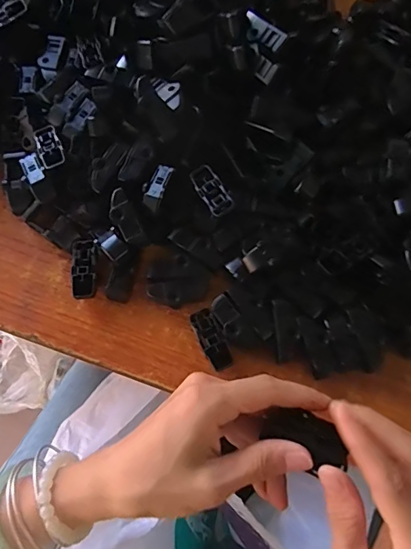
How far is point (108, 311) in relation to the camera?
1.151 feet

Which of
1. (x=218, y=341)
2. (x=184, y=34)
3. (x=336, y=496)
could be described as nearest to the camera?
(x=336, y=496)

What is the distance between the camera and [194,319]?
33.6cm

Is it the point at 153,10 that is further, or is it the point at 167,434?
the point at 153,10

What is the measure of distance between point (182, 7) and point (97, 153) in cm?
13.3

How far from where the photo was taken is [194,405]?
238 millimetres

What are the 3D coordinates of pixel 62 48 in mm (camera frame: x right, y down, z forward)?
(-128, -201, 394)

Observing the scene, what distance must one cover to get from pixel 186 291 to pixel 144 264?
0.042m

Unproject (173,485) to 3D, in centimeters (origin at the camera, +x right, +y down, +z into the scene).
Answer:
(-1.6, 10.8, 23.1)

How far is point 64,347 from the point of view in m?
0.343

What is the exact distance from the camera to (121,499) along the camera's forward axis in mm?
236

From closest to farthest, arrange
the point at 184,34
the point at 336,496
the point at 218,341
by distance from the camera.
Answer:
the point at 336,496 → the point at 218,341 → the point at 184,34

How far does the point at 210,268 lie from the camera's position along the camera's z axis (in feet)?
1.117

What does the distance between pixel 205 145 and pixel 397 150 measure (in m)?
0.147

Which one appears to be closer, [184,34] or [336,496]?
[336,496]

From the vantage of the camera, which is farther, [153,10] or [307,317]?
[153,10]

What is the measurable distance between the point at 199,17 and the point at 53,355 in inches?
20.66

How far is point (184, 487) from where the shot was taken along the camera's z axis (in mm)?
231

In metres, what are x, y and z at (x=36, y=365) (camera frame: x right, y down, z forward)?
(-0.245, 0.132, 0.649)

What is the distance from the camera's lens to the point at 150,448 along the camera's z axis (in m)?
0.240

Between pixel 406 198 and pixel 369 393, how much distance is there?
0.483ft

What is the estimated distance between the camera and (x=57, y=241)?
0.359 metres
